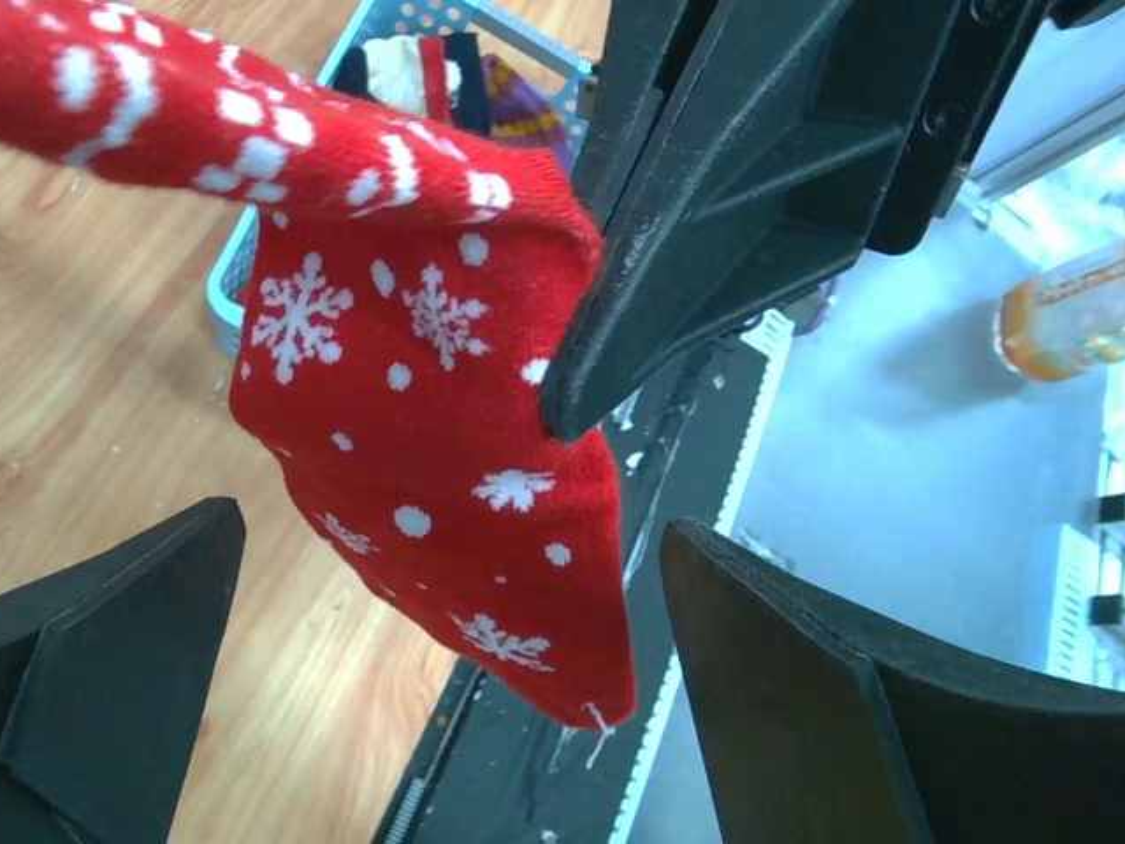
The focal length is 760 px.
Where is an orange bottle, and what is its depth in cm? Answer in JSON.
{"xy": [1087, 315], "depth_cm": 66.4}
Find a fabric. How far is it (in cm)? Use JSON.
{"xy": [429, 245], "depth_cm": 10.3}
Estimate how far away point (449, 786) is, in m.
0.444
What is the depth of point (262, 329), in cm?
13.0
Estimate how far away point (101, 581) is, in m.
0.099
